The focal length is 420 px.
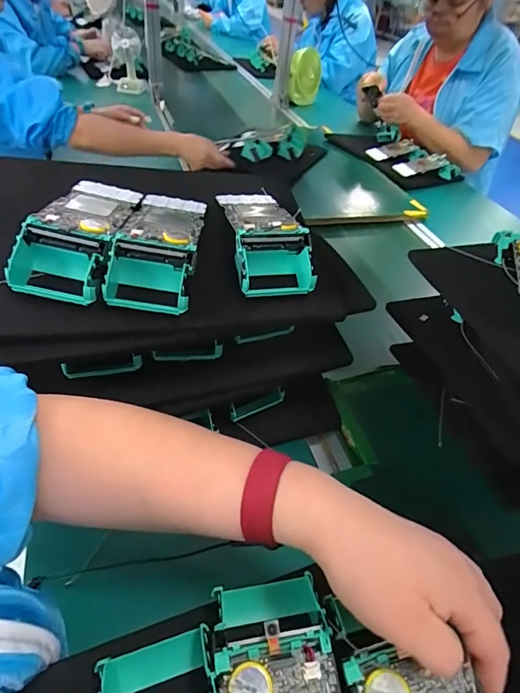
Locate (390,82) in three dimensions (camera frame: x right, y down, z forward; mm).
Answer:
(421, -856, 1365)

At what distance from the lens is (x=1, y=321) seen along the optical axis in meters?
0.342

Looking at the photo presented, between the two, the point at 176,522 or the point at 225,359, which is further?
the point at 225,359

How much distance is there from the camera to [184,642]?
0.281 m

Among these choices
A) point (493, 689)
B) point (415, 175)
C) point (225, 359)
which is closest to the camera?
point (493, 689)

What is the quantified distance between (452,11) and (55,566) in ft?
4.633

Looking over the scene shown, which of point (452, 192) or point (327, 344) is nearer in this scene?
point (327, 344)

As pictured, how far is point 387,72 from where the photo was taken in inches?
53.11

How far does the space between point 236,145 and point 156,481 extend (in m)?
0.961

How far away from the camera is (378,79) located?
3.883 feet

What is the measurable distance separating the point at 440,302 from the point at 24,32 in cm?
173.0

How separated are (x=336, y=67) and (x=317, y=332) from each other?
1745mm

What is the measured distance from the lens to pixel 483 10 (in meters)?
1.088

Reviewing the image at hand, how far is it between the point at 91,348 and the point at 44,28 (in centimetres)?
194.2

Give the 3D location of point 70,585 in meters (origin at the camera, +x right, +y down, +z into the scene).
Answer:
(-0.167, 0.210, 0.371)

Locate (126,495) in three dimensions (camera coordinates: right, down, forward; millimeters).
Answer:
(-83, 93, 262)

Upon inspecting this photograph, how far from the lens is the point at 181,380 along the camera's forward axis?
423mm

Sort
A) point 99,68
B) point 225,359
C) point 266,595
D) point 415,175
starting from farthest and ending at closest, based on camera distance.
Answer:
point 99,68 > point 415,175 > point 225,359 > point 266,595

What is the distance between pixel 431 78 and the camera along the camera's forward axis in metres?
1.249

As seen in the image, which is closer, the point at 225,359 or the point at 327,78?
the point at 225,359

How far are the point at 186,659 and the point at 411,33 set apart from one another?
1.574 meters

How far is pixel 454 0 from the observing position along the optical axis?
1.030m

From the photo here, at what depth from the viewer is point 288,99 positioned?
155.3 cm
